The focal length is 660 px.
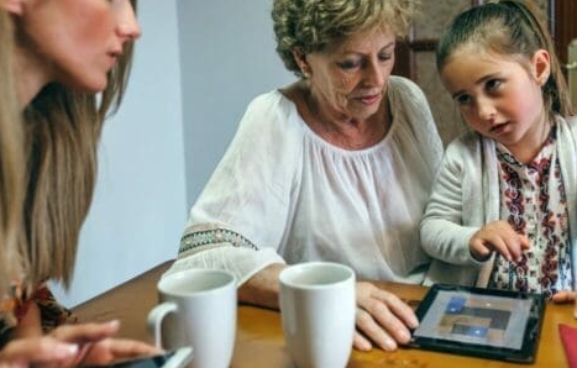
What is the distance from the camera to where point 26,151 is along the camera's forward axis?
0.95 meters

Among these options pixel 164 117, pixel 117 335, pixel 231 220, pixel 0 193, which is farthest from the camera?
pixel 164 117

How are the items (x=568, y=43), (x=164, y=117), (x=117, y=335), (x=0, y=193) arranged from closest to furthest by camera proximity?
(x=0, y=193)
(x=117, y=335)
(x=568, y=43)
(x=164, y=117)

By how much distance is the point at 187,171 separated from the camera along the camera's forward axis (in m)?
3.20

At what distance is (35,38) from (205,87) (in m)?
2.30

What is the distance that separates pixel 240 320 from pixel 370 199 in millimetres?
496

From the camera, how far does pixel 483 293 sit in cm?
101

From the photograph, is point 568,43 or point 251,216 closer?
point 251,216

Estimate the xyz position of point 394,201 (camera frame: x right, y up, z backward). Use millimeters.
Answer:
(230, -39, -1411)

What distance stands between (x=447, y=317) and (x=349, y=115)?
0.60 metres

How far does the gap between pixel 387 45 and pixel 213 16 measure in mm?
1834

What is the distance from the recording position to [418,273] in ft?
4.52

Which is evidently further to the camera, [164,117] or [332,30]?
[164,117]

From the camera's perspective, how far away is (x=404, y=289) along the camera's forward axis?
3.56 ft

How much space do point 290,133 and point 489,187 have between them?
43cm

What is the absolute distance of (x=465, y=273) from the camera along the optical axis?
130 cm

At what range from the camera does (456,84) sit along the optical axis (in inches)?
52.6

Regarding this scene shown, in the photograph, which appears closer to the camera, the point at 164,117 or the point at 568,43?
the point at 568,43

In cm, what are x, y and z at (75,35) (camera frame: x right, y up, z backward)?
(-26, 18, -81)

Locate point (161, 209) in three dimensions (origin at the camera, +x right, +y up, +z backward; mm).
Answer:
(-579, -116, -3026)

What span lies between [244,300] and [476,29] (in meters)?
0.73

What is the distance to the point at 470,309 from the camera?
0.95 metres

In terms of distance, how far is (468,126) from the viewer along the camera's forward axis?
1432 mm
